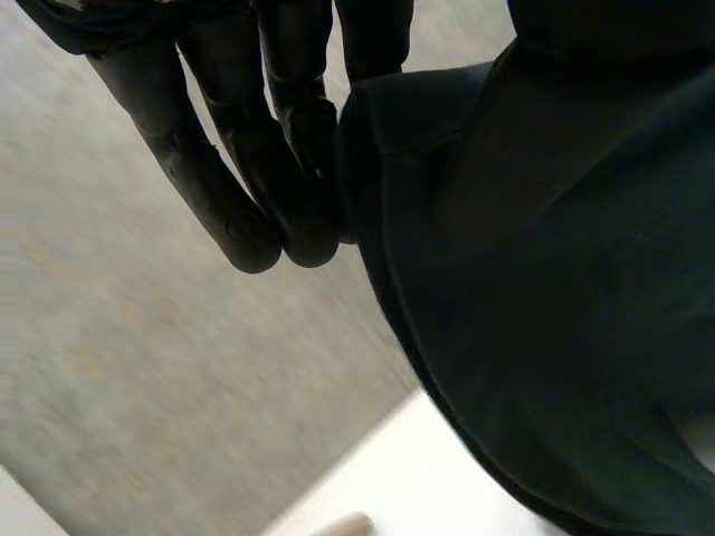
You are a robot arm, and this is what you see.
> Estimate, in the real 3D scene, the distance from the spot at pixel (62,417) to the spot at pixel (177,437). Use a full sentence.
A string stretched from the spot at pixel (62,417) to the spot at pixel (177,437) would measure 18.0 centimeters.
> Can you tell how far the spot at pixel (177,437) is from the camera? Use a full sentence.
The camera sees the spot at pixel (177,437) at a depth of 74.1 centimeters.
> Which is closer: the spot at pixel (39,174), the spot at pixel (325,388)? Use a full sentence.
Between the spot at pixel (39,174) and the spot at pixel (325,388), the one closer to the camera is the spot at pixel (39,174).
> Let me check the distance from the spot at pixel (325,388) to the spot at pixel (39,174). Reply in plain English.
Straight-line distance, the spot at pixel (325,388) to the spot at pixel (39,174): 58.0 centimeters.
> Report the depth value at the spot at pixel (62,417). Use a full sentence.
The camera is separated from the spot at pixel (62,417) by 69.7 centimeters.
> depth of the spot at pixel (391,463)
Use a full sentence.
The range from the camera to the spot at pixel (391,463) is 72.1 centimeters.
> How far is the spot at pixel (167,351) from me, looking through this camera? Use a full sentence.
The estimated depth of the spot at pixel (167,351) from the camera is 73.9 centimeters.
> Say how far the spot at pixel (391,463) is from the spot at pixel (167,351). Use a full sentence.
The distance of the spot at pixel (391,463) from the spot at pixel (167,351) is about 42.1 centimeters.
